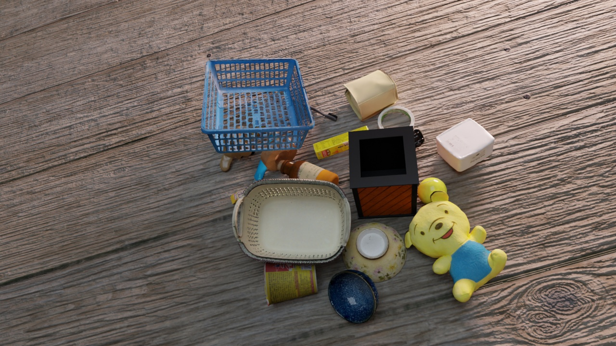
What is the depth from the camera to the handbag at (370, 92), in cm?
117.9
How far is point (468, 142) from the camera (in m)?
1.022
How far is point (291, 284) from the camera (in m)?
0.931
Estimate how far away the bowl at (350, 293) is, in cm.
94.3
